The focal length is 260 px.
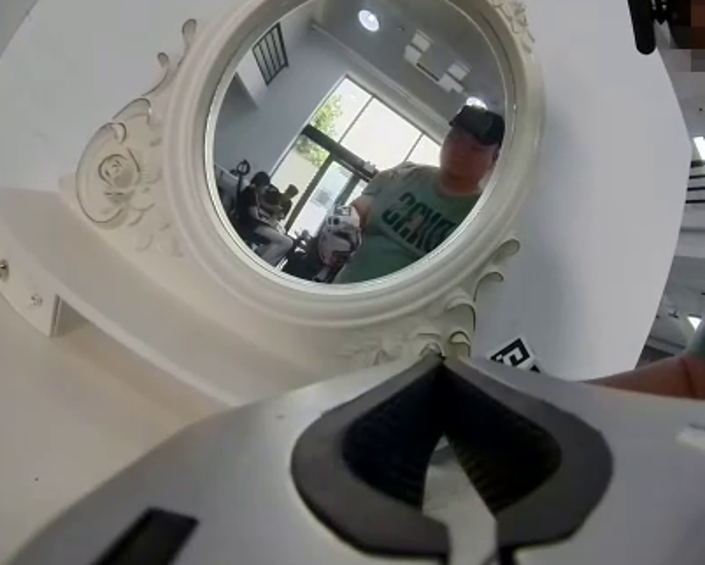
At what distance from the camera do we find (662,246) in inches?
18.44

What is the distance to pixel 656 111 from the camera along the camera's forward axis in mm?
359

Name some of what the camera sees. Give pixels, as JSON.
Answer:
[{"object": "ornate round mirror", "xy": [360, 130]}]

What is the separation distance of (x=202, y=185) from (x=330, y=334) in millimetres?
265

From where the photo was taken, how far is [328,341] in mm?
390

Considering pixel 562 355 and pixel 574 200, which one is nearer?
pixel 574 200

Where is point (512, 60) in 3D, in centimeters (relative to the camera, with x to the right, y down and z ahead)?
(26.5, -39.4, 30.5)

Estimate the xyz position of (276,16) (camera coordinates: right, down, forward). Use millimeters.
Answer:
(-149, -386, 292)

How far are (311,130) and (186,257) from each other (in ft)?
0.81

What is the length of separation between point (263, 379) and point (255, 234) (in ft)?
0.67

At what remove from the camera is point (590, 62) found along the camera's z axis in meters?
0.31

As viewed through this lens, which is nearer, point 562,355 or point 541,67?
point 541,67

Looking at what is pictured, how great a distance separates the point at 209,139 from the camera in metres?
0.34

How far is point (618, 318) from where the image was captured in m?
0.48

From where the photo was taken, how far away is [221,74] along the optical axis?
0.30 meters

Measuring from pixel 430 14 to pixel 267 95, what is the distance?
32.6cm

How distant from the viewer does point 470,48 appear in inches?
12.87
